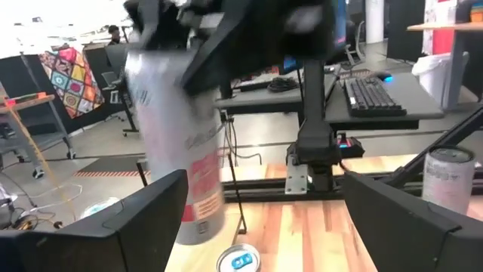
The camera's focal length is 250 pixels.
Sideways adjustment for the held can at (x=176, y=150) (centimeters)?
Left 5.5 centimeters

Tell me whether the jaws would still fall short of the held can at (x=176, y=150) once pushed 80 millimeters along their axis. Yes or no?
No

